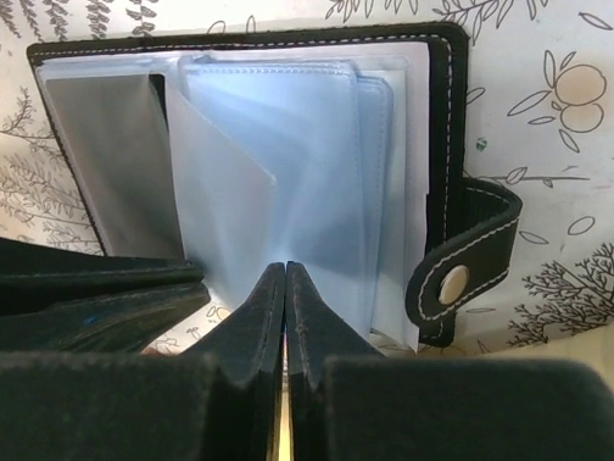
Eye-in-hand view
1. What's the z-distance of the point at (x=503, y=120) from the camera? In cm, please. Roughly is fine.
12 cm
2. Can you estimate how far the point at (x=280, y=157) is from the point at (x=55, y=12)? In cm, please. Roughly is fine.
10 cm
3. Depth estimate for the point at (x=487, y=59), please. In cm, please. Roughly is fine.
12 cm
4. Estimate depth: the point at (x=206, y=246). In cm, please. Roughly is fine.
17 cm
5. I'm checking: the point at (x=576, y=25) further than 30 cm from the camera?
no
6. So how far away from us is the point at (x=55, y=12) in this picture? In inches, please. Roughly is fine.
6 in
